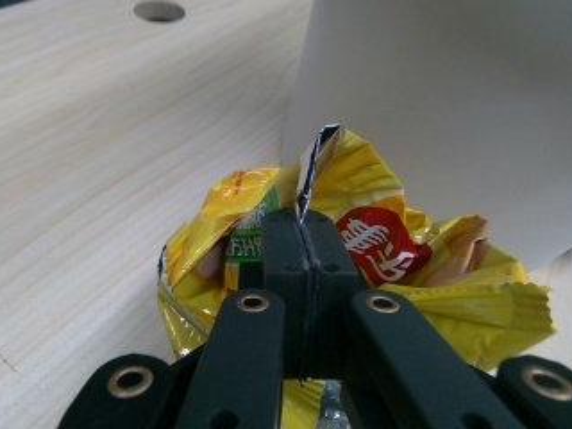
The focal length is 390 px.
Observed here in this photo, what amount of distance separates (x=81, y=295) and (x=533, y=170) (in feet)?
0.69

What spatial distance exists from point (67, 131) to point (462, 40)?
0.23 m

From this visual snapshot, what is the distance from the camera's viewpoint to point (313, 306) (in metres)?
0.08

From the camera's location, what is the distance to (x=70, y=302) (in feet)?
0.58

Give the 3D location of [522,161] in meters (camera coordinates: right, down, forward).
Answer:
(0.097, -0.022, 0.165)

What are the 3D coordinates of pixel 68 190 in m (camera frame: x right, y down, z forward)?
(-0.127, -0.014, 0.217)

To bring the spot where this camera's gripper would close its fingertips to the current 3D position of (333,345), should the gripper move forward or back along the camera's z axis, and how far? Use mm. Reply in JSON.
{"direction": "back", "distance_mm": 31}

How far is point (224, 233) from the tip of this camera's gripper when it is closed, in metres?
0.02

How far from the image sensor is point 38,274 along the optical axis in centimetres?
18.2

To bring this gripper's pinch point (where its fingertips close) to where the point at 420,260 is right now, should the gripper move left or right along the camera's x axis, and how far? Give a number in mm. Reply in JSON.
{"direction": "right", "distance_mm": 41}

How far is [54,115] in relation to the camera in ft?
0.83

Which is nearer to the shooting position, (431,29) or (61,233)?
(431,29)

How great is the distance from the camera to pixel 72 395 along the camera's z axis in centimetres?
15.4

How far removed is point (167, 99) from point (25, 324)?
0.608 ft

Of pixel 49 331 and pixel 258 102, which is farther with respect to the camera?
pixel 258 102

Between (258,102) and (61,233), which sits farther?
(258,102)

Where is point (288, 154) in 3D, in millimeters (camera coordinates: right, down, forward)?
(1, -38, 251)

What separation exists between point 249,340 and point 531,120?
14.4 centimetres

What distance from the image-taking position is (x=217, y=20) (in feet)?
1.25

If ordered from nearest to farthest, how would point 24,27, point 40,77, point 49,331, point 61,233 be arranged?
point 49,331 → point 61,233 → point 40,77 → point 24,27

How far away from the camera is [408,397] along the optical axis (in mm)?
53

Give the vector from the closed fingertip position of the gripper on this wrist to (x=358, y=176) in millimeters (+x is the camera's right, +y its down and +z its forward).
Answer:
(22, -20, 18)

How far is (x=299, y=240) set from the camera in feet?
0.32

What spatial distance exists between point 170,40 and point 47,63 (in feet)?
0.35

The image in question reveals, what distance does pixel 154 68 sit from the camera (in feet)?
1.01

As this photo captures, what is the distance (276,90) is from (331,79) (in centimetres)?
14.3

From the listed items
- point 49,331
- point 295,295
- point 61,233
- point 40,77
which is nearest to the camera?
point 295,295
